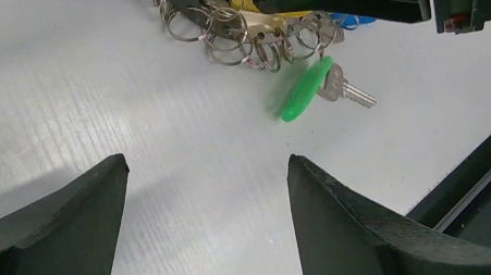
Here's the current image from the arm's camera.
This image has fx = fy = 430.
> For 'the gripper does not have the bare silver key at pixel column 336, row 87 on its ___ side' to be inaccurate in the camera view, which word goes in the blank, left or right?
right
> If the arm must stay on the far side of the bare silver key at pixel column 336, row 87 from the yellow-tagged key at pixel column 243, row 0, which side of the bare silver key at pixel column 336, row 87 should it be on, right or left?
right
